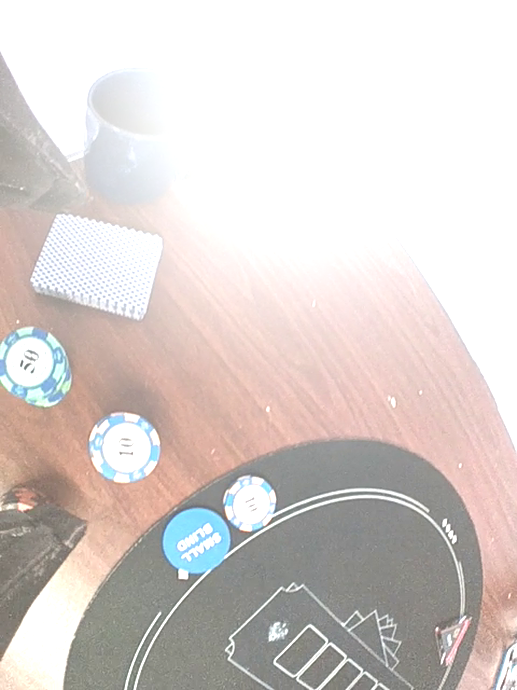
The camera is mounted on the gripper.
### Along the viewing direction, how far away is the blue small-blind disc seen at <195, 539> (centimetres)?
22.9

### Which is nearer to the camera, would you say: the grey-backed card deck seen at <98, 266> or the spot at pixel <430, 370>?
grey-backed card deck seen at <98, 266>

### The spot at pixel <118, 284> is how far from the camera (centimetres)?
24.1

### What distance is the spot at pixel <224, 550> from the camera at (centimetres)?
23.5

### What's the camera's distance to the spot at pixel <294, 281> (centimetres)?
32.7

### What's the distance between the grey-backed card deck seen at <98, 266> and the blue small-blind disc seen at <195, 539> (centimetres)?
20.3

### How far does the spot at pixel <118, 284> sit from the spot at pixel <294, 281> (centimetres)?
16.0

